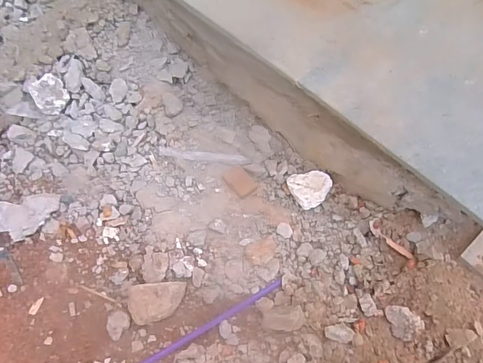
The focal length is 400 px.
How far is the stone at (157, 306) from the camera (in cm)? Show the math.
Endpoints: (127, 301), (181, 301)
Physical size ≈ 7.7 cm
Size in the image = 181 - 127 = 54 px
Depth = focal length * physical size / size in the image = 400 * 7.7 / 54 = 57.0 cm
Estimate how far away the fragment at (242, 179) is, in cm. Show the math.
Endpoints: (228, 169), (252, 193)
Physical size ≈ 5.6 cm
Size in the image = sqrt((252 - 228)^2 + (193 - 169)^2) = 34 px
Depth = focal length * physical size / size in the image = 400 * 5.6 / 34 = 65.9 cm
